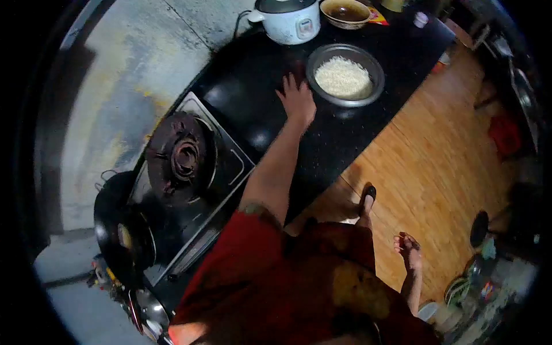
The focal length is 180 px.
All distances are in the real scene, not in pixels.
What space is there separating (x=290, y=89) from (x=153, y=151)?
45.3 centimetres

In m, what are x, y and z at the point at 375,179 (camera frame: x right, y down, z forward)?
(0.620, 0.062, 1.145)

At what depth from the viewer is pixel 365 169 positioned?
115.0cm

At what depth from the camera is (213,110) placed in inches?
20.42

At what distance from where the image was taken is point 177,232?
41.4 cm

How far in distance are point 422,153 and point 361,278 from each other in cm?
130.0

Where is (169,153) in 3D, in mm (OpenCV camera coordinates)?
(-340, -52, 428)

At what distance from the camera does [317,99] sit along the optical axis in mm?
458

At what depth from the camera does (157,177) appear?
1.356 feet

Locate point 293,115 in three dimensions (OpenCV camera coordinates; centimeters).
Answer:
(1.4, -13.4, 41.7)

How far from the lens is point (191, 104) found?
0.417 m

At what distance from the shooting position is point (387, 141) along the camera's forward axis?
1.136m

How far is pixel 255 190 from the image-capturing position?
27.8cm

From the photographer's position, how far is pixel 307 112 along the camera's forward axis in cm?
41.7
